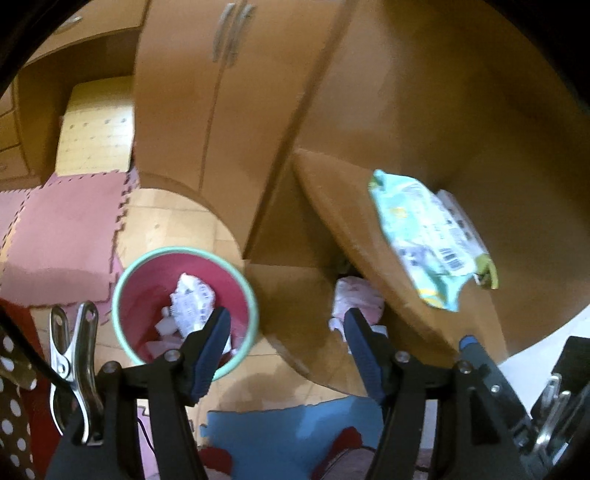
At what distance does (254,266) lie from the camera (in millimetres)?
573

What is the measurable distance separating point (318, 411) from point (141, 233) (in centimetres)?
76.3

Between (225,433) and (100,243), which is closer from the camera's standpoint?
(225,433)

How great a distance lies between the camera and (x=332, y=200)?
10.43 inches

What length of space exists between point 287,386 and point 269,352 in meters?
0.107

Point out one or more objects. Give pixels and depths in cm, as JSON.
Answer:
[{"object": "crumpled white printed wrapper", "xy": [192, 301], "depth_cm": 43.0}, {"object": "low wooden table", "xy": [350, 207], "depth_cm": 27.1}, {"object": "blue mat", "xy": [288, 436], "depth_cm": 43.9}, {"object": "pale green crumpled packet", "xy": [424, 240], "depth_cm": 24.8}]

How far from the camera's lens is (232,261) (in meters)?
0.698

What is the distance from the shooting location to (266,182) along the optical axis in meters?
0.385

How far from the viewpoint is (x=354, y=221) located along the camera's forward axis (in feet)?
0.841

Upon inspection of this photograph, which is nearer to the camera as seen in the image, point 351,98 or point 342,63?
point 342,63

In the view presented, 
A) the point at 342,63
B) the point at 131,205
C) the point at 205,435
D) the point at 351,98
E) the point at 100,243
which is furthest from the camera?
the point at 131,205

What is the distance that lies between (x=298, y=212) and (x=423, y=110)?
0.994 feet

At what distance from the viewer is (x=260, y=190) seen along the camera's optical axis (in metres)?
0.410

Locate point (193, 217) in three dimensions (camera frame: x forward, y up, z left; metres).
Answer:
(0.742, 0.119, 0.321)

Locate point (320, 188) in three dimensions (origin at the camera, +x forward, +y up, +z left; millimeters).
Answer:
(272, 78, -43)

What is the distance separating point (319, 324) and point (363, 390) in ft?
0.702

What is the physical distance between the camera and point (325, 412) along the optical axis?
1.645 feet

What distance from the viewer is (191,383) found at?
0.065 m
